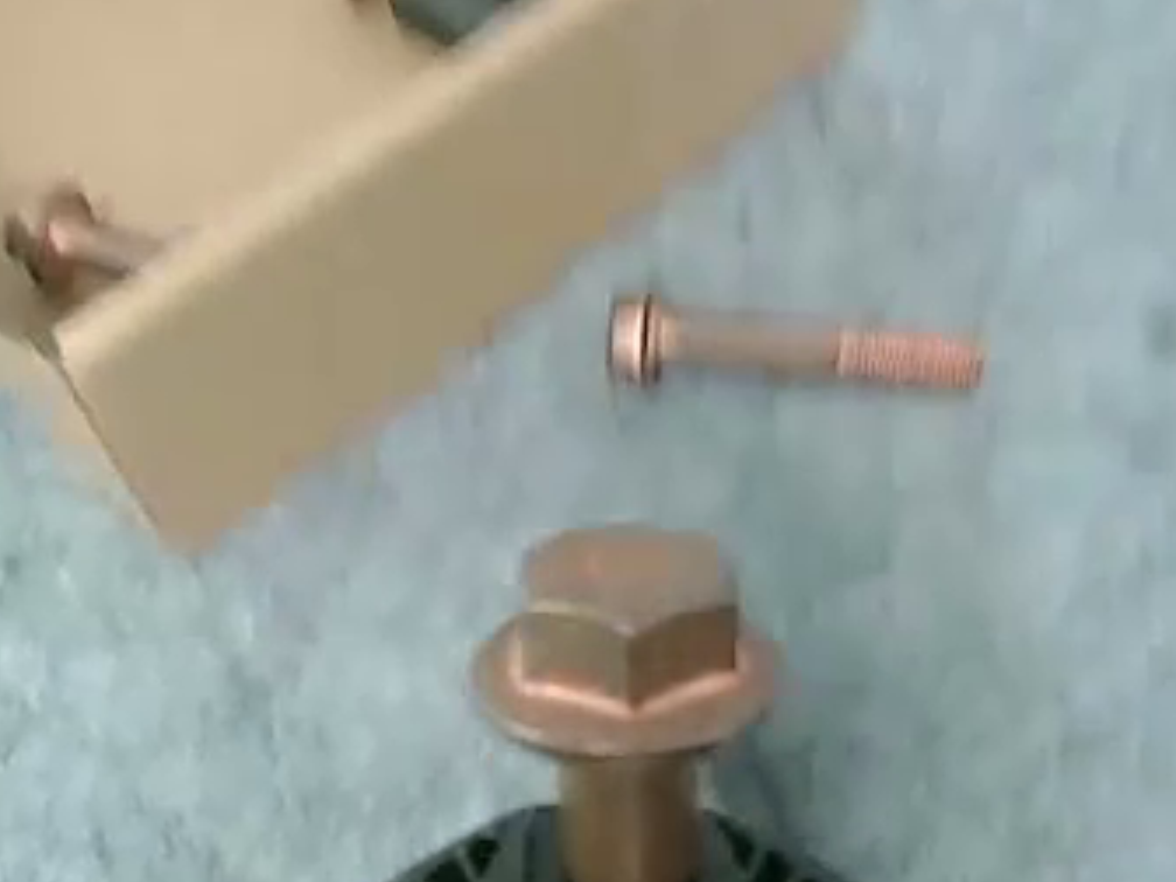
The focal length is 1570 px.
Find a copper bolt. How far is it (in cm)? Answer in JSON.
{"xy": [652, 337], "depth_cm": 30.9}
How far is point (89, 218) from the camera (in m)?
0.32
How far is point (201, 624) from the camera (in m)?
0.29
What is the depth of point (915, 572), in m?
0.30
